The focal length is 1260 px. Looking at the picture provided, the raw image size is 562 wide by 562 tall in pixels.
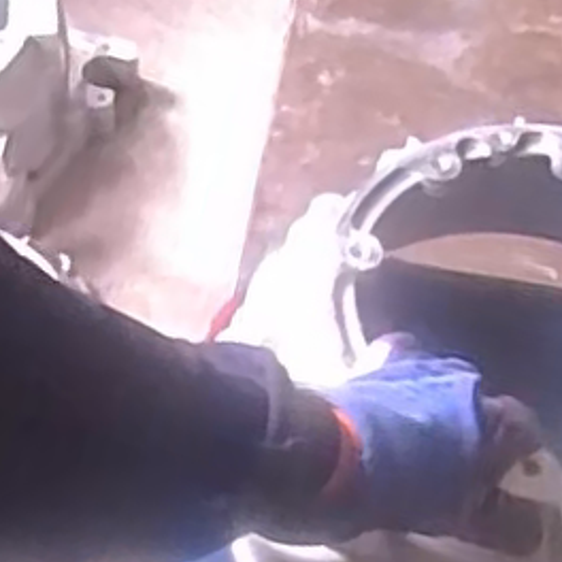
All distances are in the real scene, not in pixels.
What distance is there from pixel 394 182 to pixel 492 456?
194mm

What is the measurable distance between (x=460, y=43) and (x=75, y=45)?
385mm

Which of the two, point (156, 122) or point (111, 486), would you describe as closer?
point (111, 486)

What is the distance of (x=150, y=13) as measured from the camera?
4.295ft

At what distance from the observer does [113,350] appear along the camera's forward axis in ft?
1.421

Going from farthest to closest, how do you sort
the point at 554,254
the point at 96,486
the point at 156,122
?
the point at 156,122 → the point at 554,254 → the point at 96,486

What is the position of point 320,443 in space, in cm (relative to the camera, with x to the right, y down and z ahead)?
(1.6, 6.5, 50.4)

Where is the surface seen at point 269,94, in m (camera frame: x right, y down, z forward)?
(-0.012, -0.183, 1.235)

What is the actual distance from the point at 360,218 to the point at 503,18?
0.669 m

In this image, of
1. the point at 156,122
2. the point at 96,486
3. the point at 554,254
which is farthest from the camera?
the point at 156,122

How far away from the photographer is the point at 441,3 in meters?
1.312

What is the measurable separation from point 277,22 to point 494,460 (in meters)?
0.796

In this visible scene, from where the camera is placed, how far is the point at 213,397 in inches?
18.28

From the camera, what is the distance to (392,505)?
541 mm

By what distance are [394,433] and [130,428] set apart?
139 millimetres

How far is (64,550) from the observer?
0.445 meters

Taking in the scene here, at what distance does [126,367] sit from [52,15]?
29.54 inches

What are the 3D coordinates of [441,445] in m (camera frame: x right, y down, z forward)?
(0.072, 0.074, 0.561)

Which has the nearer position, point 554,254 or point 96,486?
point 96,486

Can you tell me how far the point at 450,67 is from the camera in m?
1.259

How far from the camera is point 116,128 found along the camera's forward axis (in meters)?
1.204

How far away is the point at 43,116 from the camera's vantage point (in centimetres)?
112.4
